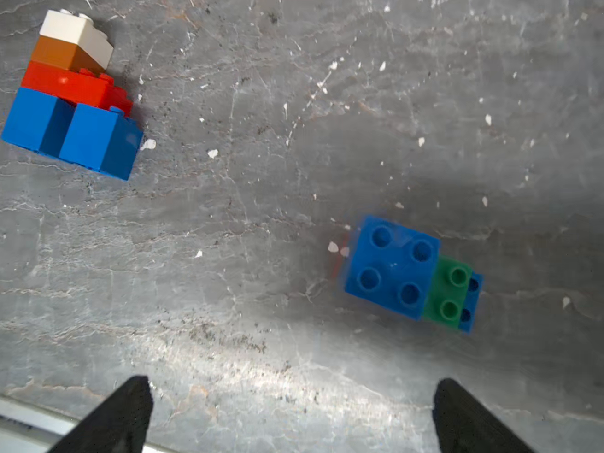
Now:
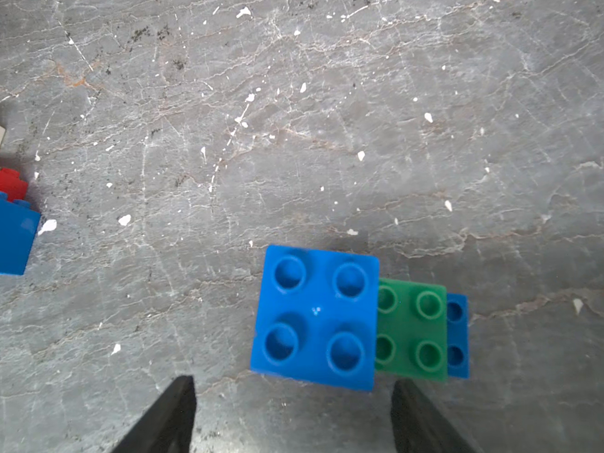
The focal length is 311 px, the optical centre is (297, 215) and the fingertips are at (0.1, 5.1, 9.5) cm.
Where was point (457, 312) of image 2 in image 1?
[474, 286]
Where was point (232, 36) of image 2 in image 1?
out of view
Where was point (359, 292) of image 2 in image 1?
[425, 259]
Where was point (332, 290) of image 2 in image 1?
[408, 254]
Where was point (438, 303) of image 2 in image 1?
[465, 277]
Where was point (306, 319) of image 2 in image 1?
[386, 268]
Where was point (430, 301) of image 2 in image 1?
[459, 274]
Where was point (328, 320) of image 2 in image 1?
[401, 272]
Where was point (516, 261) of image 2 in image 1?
[527, 258]
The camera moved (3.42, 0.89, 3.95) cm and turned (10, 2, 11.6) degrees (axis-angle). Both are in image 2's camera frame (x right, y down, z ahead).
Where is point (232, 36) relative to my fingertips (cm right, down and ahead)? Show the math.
Same point in image 1: out of view, so can't triangulate
Estimated depth: about 23.2 cm
Right of the camera: about -4.8 cm
Down from the camera: about -12.5 cm
Offset = (right, down, depth) - fingertips = (-4.8, -12.5, 23.2) - (0.1, 5.1, 9.5) = (-4.9, -17.6, 13.7) cm
Between the fingers? no
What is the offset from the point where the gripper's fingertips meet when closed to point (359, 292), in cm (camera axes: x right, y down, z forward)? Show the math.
Same point in image 1: (425, 259)
Lens distortion: small
Without the rotation = (425, 259) rotated by (-10, -2, -11.6) degrees = (428, 288)
Parallax in x = 428 - 359 = 69 px
Pixels from centre = 428 - 297 = 131 px
Depth = (focal length * move right - pixels from centre * move ahead) / parallax = (311 * 3.42 - 131 * 3.95) / 69 = (1063.62 - 517.45) / 69 = 546.17 / 69 = 7.9 cm
Right of the camera: about 1.6 cm
Down from the camera: about 1.8 cm
Offset = (right, down, depth) - fingertips = (1.6, 1.8, 7.9) - (0.1, 5.1, 9.5) = (1.5, -3.3, -1.6) cm
Between the fingers? no
